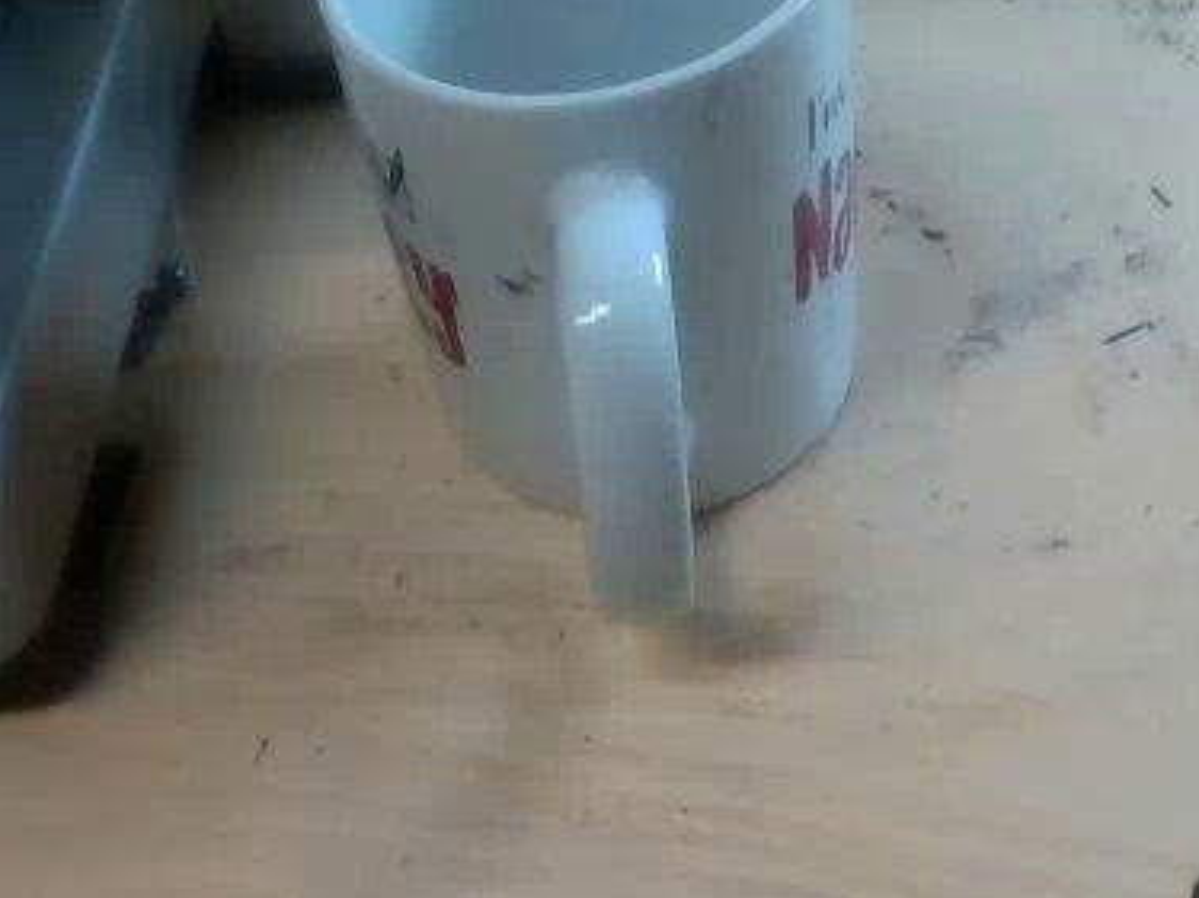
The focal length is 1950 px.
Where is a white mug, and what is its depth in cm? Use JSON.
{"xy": [599, 55], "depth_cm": 34.9}
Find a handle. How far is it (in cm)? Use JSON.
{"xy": [612, 282], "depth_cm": 27.0}
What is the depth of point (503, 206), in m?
0.29
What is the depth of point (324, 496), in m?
0.36
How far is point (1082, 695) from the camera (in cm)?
31.6
